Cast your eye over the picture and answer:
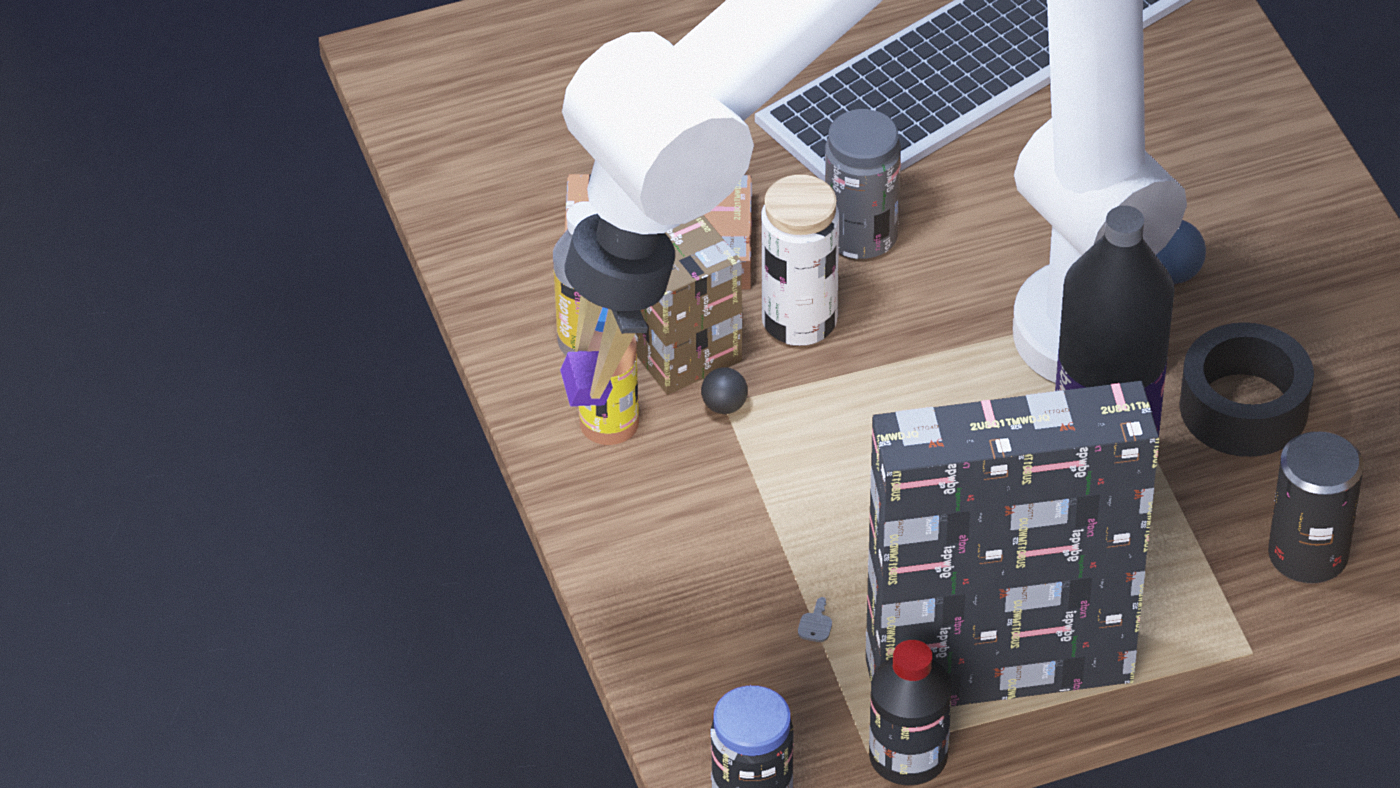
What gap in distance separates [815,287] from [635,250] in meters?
0.447

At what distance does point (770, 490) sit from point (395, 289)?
1.289 meters

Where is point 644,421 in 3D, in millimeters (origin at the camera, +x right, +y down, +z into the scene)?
(-47, 23, 3561)

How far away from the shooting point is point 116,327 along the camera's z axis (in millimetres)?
4683

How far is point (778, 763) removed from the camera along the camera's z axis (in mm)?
3200

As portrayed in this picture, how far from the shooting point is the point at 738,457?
11.593 ft

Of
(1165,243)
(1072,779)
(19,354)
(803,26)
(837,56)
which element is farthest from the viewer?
(19,354)

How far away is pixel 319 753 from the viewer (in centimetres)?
429.0

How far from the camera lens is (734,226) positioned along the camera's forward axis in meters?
3.658

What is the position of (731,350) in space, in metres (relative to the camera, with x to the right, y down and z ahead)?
(0.027, -0.037, 3.586)

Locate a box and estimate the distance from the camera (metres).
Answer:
(695, 310), 3.522 metres

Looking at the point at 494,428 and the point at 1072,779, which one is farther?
the point at 1072,779

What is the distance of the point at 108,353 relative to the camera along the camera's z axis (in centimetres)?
465.8

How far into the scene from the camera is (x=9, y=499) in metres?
4.520

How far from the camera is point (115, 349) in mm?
4662

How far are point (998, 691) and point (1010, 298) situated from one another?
0.440m

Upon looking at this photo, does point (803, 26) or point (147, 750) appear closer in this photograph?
point (803, 26)

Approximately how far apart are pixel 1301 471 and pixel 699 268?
529mm

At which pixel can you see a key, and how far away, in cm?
(815,623), 340.9 cm
